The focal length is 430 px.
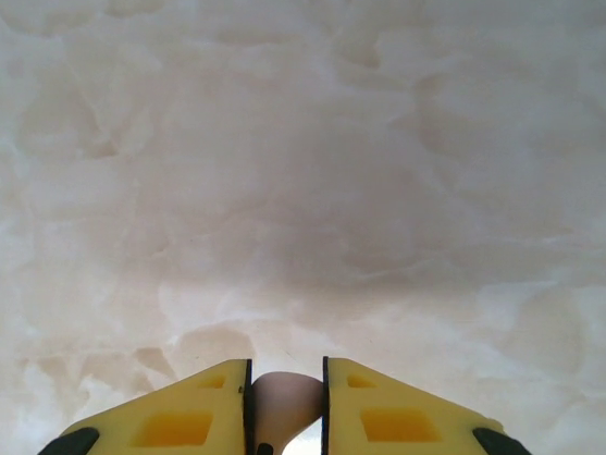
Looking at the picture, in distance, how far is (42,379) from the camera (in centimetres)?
14.4

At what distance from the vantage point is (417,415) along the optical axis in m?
0.07

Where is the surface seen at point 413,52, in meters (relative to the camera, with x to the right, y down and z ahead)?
(0.032, -0.051, 0.124)

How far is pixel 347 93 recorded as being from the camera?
0.416 ft

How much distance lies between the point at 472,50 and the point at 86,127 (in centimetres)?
12.1

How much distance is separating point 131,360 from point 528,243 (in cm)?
12.9

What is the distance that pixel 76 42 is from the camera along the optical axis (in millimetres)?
133

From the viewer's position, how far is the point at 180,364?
139 millimetres

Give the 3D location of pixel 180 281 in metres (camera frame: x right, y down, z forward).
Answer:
(-0.040, 0.017, 0.136)

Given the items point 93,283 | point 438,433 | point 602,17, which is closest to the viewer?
point 438,433

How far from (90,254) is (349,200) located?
0.09 m

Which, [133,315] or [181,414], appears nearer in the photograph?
[181,414]

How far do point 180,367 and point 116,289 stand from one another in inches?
1.30

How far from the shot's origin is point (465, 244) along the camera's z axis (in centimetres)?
12.7

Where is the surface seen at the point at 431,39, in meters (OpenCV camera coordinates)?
(0.037, -0.054, 0.123)

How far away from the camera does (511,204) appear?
12.5 centimetres

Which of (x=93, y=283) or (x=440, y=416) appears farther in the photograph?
(x=93, y=283)

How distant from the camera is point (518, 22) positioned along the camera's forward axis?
121 millimetres

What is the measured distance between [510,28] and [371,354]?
0.336 feet

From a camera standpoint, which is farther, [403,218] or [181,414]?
[403,218]

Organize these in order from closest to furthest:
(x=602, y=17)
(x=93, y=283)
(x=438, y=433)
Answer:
(x=438, y=433) < (x=602, y=17) < (x=93, y=283)

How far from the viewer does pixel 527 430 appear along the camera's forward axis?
0.13 metres

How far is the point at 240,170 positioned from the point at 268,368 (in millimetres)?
63
